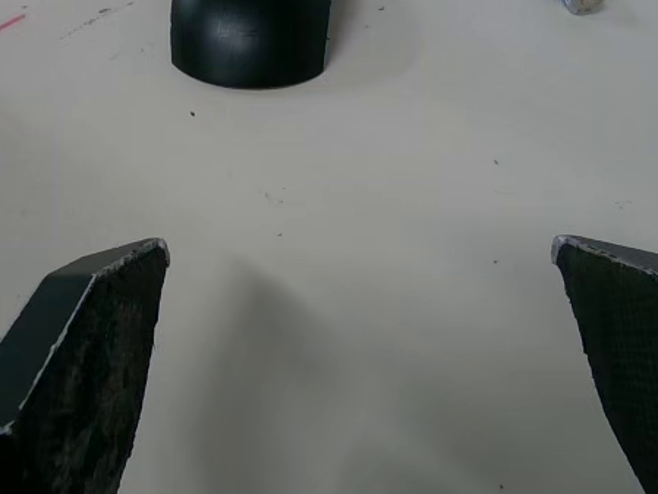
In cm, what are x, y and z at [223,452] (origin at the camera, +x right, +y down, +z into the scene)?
(-2.0, 3.9, 10.9)

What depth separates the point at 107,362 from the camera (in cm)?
7.3

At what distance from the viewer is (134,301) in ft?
0.272

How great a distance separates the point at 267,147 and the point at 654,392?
11.6 cm

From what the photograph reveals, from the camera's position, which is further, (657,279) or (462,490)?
(462,490)

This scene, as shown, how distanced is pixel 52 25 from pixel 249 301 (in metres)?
0.136

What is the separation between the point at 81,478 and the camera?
66 millimetres

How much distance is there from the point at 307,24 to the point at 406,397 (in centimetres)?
11.7

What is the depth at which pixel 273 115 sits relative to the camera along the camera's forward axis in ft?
0.564

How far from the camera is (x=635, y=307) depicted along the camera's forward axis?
8.0cm

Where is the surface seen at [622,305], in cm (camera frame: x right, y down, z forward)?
(4.2, 0.8, 8.4)

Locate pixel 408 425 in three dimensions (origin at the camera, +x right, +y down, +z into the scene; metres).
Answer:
(0.015, 0.035, 0.115)

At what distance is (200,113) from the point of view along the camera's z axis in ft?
0.559

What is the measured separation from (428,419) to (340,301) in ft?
0.106

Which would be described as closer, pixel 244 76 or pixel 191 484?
pixel 191 484

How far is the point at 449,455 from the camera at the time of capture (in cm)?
11.0

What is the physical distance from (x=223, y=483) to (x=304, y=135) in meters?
0.099

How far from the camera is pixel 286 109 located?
173 mm

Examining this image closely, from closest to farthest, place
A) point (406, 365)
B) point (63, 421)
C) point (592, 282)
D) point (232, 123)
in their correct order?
point (63, 421) → point (592, 282) → point (406, 365) → point (232, 123)

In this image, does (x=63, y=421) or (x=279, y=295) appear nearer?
(x=63, y=421)

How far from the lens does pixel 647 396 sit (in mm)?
78

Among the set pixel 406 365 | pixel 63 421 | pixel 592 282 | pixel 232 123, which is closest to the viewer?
pixel 63 421

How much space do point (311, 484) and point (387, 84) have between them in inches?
4.89
